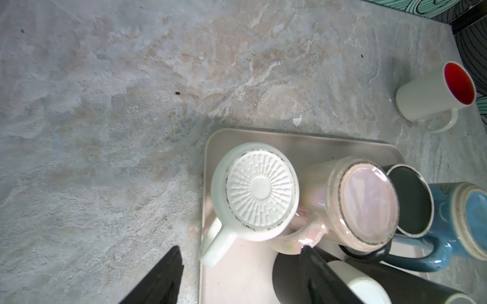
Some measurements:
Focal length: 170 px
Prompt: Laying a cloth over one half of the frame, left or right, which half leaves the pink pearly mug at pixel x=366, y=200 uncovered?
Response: left

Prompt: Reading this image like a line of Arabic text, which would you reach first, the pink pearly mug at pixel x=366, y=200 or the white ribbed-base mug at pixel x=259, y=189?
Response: the pink pearly mug

